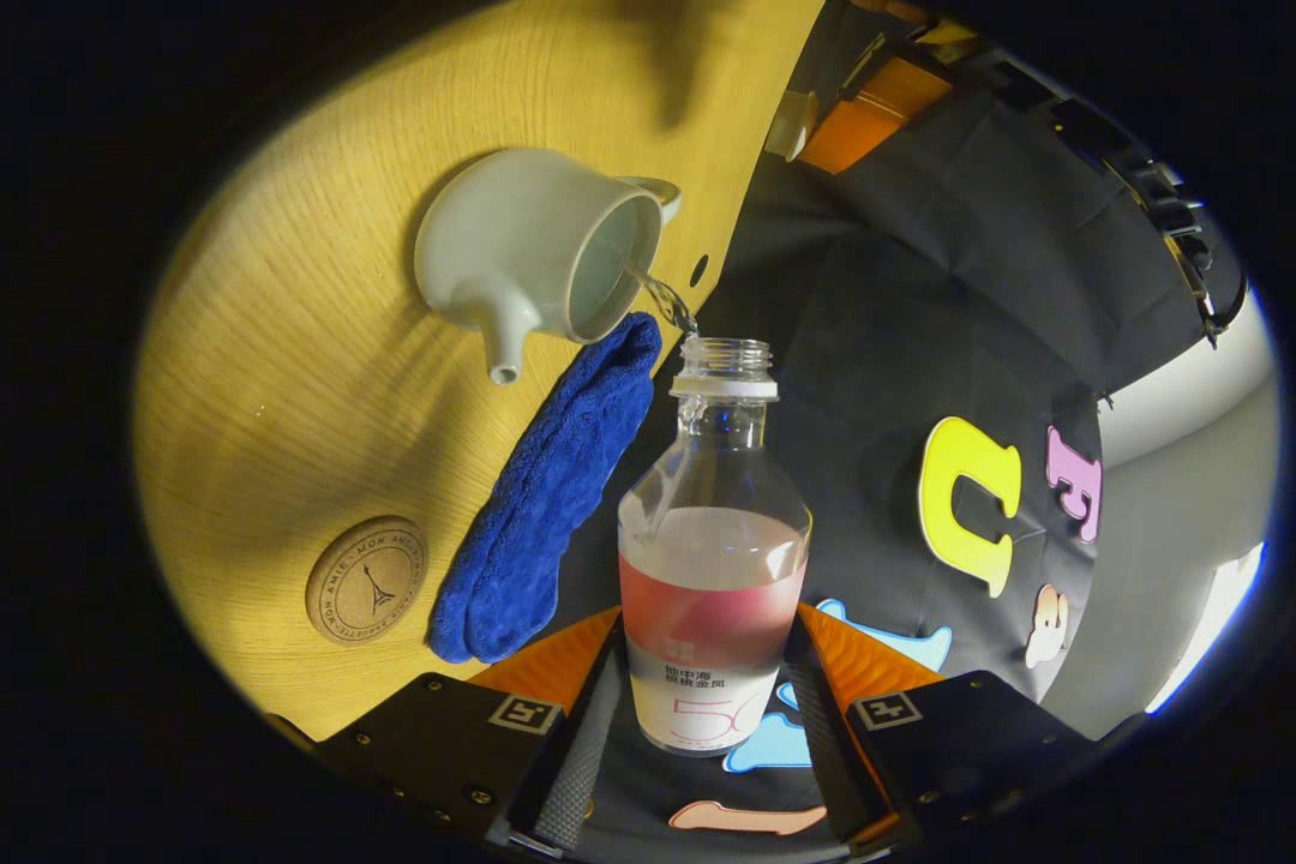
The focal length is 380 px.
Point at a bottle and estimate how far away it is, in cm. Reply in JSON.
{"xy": [714, 520], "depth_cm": 8.7}
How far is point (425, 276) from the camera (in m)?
0.09
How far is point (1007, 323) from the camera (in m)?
0.46
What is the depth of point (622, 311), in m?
0.14
